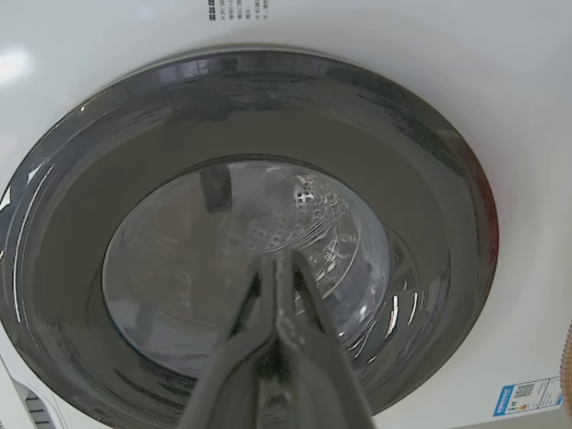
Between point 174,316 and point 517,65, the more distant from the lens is point 174,316.
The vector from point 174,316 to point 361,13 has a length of 0.377 m.
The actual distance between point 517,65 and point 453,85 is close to 0.067 m.
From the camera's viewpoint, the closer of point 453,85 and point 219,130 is point 219,130.
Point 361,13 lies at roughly 0.392 m from the camera.
